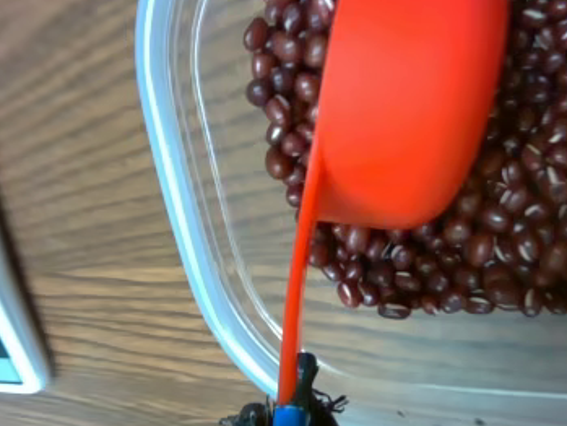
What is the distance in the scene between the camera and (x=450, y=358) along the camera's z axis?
0.560 feet

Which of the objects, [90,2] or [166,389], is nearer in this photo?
[90,2]

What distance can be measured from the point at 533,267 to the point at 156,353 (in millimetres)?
177

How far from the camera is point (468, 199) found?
126 millimetres

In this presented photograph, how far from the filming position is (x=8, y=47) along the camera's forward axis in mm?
242

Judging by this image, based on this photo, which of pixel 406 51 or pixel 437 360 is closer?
pixel 406 51

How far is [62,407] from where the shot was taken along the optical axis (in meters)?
0.291

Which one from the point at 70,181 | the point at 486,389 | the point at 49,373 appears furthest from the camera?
the point at 49,373

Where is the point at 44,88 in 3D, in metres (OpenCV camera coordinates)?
(-0.105, -0.054, 0.237)

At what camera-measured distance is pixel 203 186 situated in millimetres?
205

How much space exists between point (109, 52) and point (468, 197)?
0.155 metres

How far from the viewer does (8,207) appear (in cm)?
27.0

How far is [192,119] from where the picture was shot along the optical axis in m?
0.201

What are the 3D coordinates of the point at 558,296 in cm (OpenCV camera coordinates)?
(6.3, 1.9, 11.7)

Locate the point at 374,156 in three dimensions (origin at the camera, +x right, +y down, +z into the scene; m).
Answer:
(0.017, -0.011, 0.101)

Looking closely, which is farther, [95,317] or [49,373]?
[49,373]

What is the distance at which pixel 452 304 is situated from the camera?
12.7 cm

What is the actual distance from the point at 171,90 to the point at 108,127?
0.403ft

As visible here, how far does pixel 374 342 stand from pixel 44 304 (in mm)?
181

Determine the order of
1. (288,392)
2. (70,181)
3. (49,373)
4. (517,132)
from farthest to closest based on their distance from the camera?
(49,373) > (70,181) > (517,132) > (288,392)

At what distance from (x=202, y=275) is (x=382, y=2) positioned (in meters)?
0.067

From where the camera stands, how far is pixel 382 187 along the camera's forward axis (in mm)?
104

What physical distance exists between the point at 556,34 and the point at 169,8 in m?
0.084
